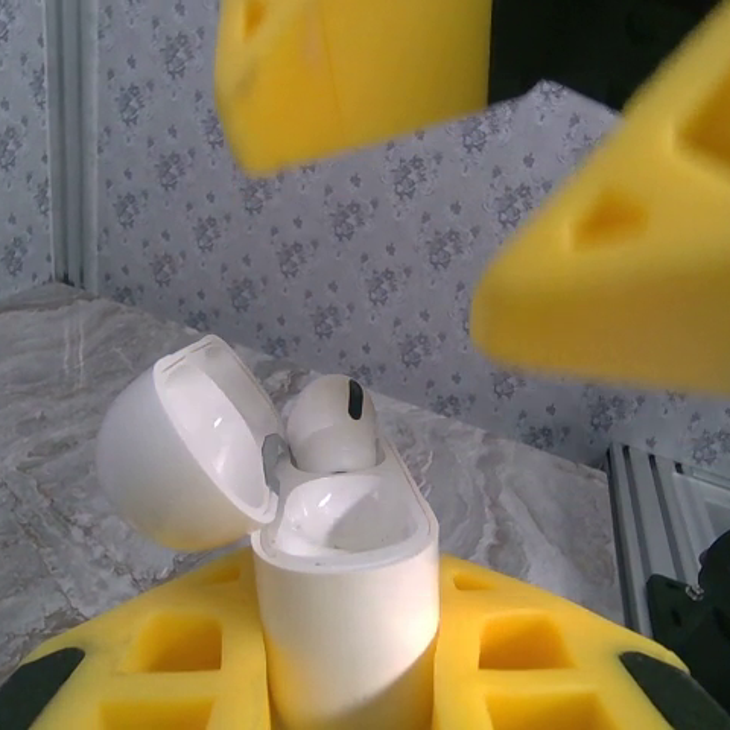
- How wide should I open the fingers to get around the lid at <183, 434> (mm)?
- 20 millimetres
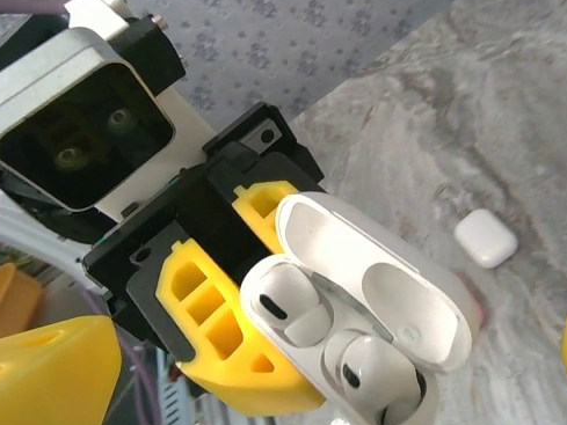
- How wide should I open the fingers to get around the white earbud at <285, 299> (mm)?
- 14 millimetres
